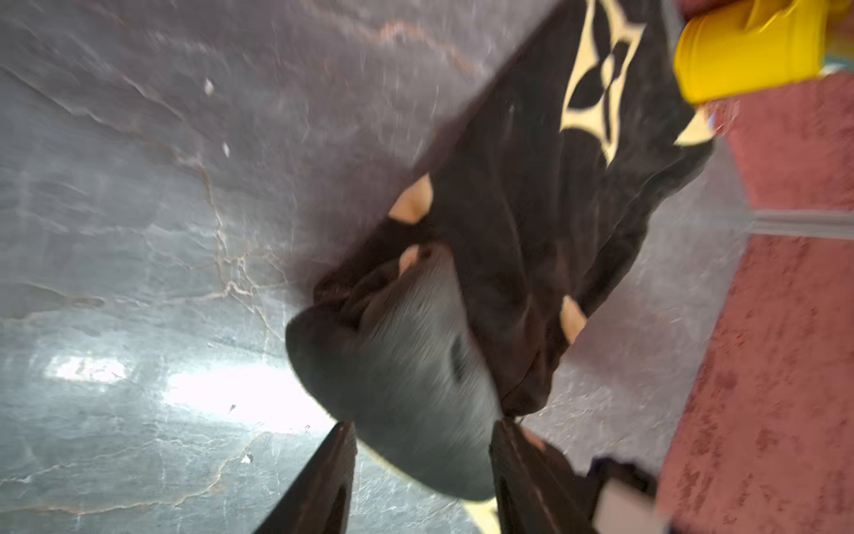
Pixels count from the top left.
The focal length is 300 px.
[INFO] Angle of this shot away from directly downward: 33°
